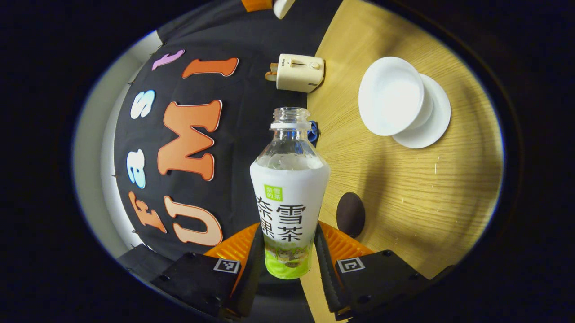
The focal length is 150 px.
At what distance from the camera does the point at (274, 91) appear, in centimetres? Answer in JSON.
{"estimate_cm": 55.7}
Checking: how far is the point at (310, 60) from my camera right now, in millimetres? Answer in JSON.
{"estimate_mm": 343}
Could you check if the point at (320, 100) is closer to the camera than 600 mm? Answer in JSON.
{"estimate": true}
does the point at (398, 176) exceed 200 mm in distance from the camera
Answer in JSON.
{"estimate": false}
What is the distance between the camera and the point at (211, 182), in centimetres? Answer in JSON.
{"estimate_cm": 52.2}
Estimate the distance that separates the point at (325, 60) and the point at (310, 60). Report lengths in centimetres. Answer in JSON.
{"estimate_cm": 6.1}
